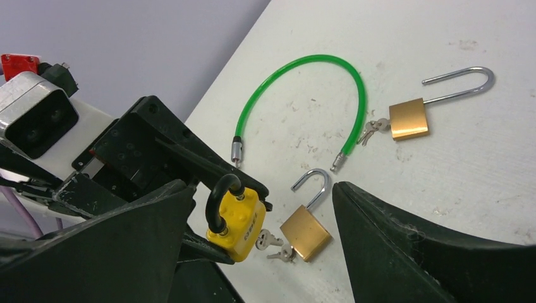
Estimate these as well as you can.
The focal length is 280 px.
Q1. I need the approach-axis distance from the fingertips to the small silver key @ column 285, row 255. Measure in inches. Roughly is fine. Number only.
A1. 2

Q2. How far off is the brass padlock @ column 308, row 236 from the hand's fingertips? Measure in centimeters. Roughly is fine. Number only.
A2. 26

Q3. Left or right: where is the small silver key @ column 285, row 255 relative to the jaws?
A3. right

